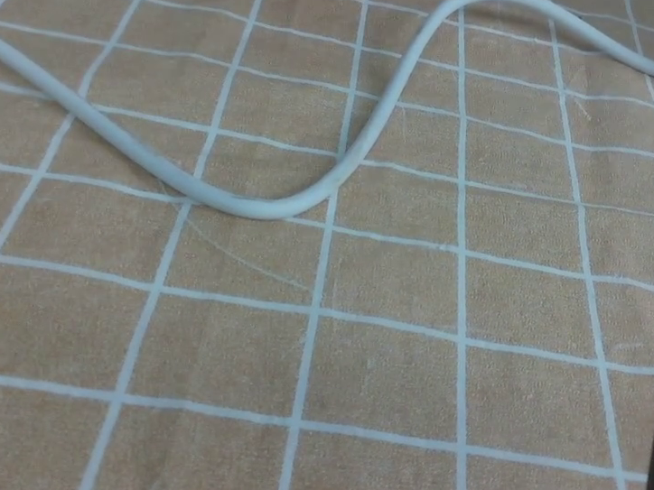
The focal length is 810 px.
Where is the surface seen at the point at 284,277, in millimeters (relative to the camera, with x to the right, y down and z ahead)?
(-13, 10, 262)

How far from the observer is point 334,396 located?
23.6 centimetres

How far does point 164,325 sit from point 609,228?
6.95 inches

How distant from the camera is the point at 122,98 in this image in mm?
302

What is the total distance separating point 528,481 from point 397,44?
8.39 inches

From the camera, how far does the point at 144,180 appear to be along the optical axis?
0.278 metres

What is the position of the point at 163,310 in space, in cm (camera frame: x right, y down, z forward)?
(-4.7, 1.9, 24.4)

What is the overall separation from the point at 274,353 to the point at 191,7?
0.576ft

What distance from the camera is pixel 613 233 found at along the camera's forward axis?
0.313 meters

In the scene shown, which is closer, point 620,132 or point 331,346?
point 331,346

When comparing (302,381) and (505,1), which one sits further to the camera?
(505,1)

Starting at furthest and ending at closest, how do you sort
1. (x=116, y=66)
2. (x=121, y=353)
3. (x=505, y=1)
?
(x=505, y=1), (x=116, y=66), (x=121, y=353)

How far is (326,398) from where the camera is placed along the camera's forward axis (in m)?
0.235

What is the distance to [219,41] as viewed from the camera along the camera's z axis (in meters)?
0.340

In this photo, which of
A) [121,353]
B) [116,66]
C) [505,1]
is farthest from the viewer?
[505,1]

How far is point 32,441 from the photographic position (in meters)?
0.210

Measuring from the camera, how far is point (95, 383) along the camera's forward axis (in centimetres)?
22.4

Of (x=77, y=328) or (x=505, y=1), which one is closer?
(x=77, y=328)

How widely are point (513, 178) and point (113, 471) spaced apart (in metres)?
0.189

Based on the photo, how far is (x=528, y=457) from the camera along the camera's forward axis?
236 mm

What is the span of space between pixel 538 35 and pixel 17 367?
29.3 cm

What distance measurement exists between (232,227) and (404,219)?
0.062 m

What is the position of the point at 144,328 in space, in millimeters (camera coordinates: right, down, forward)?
(-51, 24, 239)
